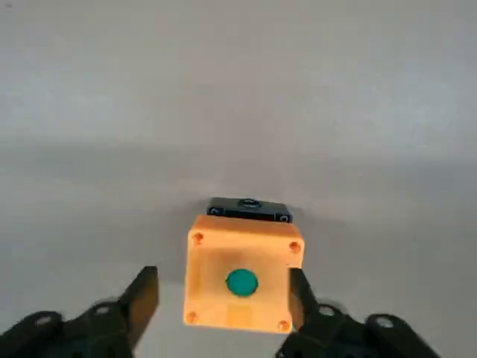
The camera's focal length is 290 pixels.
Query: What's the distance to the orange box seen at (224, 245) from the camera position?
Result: 19.2 cm
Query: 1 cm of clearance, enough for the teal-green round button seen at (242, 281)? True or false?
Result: false
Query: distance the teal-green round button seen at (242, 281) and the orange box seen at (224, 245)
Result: 2.8 cm
